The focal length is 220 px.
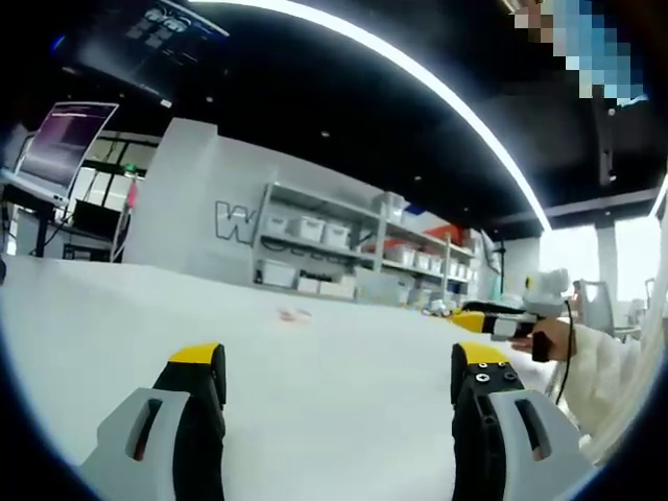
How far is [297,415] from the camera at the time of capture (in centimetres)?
12.8

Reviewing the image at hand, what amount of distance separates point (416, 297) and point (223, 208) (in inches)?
126.68

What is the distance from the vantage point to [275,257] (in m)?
2.87

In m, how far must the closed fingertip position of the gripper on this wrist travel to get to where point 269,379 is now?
0.11

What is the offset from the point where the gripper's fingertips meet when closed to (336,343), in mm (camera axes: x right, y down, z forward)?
(1, 114, 241)

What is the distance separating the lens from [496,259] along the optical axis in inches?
64.83

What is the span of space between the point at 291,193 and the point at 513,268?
529.5 cm

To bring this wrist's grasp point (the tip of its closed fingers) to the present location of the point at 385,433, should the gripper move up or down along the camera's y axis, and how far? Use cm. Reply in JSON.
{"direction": "down", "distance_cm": 8.0}

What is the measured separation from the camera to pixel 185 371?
6.7 cm

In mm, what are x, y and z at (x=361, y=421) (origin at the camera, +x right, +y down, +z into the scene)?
(18, 130, 132)

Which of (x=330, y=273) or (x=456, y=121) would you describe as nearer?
(x=456, y=121)

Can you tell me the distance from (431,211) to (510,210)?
1.77m

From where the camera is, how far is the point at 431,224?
4.45 m

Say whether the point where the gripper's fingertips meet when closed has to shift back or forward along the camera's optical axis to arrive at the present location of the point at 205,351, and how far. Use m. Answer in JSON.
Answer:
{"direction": "back", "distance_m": 0.037}

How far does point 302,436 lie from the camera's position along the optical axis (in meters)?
0.10

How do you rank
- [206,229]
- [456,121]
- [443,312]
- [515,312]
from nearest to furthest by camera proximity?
[515,312]
[443,312]
[456,121]
[206,229]

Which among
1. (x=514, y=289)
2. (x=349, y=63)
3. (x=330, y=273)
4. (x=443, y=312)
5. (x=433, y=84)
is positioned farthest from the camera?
(x=514, y=289)

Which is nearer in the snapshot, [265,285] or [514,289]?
[265,285]

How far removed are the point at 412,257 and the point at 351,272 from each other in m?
0.99

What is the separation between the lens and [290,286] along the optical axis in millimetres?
2606

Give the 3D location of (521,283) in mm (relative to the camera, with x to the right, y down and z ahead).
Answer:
(4361, 789, 3880)

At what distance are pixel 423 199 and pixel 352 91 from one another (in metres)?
2.57

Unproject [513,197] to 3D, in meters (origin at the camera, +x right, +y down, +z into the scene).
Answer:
(3.219, -0.960, 3.047)

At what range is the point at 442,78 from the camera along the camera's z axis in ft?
4.15

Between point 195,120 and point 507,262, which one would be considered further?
point 507,262

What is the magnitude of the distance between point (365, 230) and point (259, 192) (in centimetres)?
171.8

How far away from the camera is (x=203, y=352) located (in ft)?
0.28
